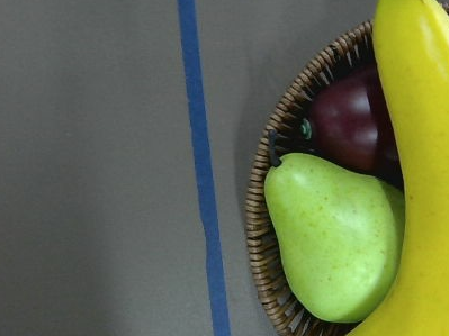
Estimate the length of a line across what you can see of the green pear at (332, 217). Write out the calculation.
Real span ≈ 7.0 cm
Opposite edges: (303, 306), (349, 169)
Span in pixels = √((349 - 303)² + (306 - 169)²) = 145 px
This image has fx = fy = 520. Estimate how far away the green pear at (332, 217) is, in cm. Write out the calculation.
Depth = focal length · real span / span in pixels = 520 · 7.0 / 145 = 25.1 cm
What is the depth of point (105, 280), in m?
0.301
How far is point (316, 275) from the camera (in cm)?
24.0
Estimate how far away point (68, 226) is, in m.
0.297
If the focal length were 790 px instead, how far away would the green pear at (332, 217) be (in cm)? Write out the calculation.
Depth = focal length · real span / span in pixels = 790 · 7.0 / 145 = 38.1 cm
